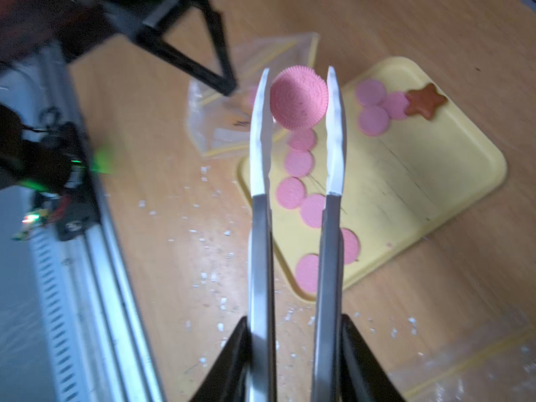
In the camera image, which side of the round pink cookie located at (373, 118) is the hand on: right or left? left
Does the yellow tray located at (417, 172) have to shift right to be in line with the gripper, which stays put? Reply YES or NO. NO
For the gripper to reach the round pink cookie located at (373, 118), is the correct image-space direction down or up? up
